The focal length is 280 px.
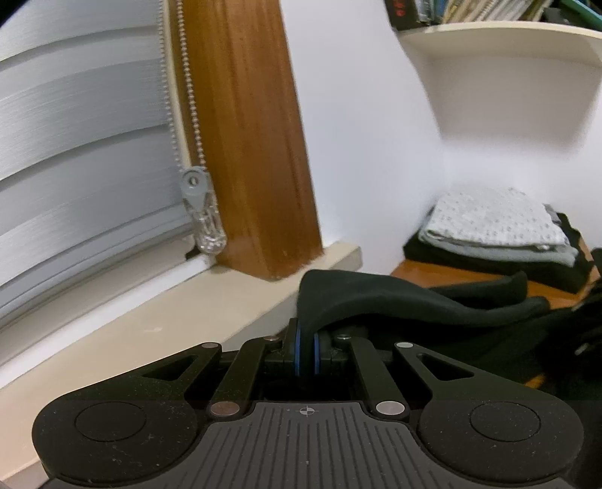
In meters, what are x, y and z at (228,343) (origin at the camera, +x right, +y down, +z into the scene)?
(-0.056, 0.063, 0.189)

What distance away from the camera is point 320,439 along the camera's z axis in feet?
0.161

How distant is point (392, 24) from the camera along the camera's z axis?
408 millimetres

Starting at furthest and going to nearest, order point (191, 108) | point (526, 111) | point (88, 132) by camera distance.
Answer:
point (526, 111)
point (191, 108)
point (88, 132)

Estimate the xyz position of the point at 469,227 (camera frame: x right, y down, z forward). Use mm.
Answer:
(298, -50, 463)

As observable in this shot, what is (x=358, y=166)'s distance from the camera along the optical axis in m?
0.362

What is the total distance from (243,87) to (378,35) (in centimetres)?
34.8

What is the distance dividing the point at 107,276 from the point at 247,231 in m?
0.149

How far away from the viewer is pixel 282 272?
260mm

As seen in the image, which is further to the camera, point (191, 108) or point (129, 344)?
point (191, 108)

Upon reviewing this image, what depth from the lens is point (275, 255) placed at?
0.259m

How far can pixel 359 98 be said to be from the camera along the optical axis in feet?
1.153

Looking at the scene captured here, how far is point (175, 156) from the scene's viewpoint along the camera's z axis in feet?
0.797

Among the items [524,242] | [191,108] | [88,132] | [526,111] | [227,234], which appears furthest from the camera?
[526,111]

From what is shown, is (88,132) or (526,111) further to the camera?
(526,111)

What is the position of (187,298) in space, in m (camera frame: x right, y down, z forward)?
(-0.112, 0.041, 0.247)

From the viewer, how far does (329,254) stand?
0.293 meters

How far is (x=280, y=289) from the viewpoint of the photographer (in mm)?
241

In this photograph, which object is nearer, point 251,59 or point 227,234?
point 251,59

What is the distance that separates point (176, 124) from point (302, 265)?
18.7 cm

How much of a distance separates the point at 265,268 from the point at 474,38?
0.624 m

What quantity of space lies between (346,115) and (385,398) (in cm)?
34.7

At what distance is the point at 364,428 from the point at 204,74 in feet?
0.885
